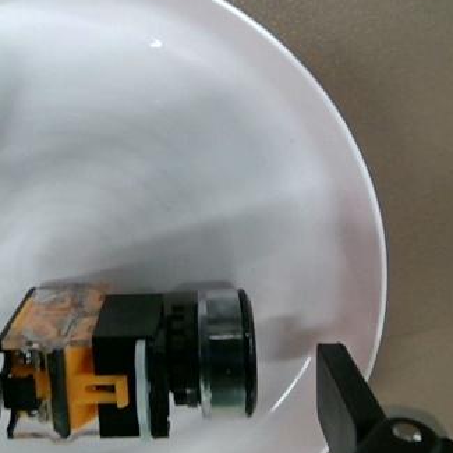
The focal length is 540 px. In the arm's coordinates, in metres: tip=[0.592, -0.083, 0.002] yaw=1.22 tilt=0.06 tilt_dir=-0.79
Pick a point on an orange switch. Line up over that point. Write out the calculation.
Orange switch: at (126, 365)
Going straight down, the gripper lands at: (157, 354)
Offset right in the image ≈ -0.006 m
Offset up in the image ≈ 0.011 m, after correcting for the viewing angle (in raw pixels, the point is below the landing spot)
Image right, in the arm's axes = (cos(yaw), sin(yaw)) = (cos(1.22), sin(1.22)) = (0.344, 0.939)
Image up, in the arm's axes = (-sin(yaw), cos(yaw)) = (-0.939, 0.344)
Move = offset right · image right + offset up · image up = -0.006 · (0.344, 0.939) + 0.011 · (-0.939, 0.344) = (-0.012, -0.002) m
New position = tip + move = (0.592, -0.083) + (-0.012, -0.002) = (0.580, -0.085) m
Length of the move = √((-0.012)² + (-0.002)²) = 0.012 m
Already lined up (within 0.02 m)? 0.012 < 0.02, so yes
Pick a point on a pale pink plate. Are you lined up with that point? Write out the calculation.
Pale pink plate: at (134, 141)
Going straight down, the gripper lands at: (157, 354)
Offset right in the image ≈ -0.006 m
Offset up in the image ≈ 0.065 m
Image right, in the arm's axes = (cos(yaw), sin(yaw)) = (cos(1.22), sin(1.22)) = (0.344, 0.939)
Image up, in the arm's axes = (-sin(yaw), cos(yaw)) = (-0.939, 0.344)
Move = offset right · image right + offset up · image up = -0.006 · (0.344, 0.939) + 0.065 · (-0.939, 0.344) = (-0.063, 0.017) m
New position = tip + move = (0.592, -0.083) + (-0.063, 0.017) = (0.529, -0.066) m
Length of the move = √((-0.063)² + 0.017²) = 0.065 m
Lined up (within 0.02 m)? 0.065 ≥ 0.02, so no
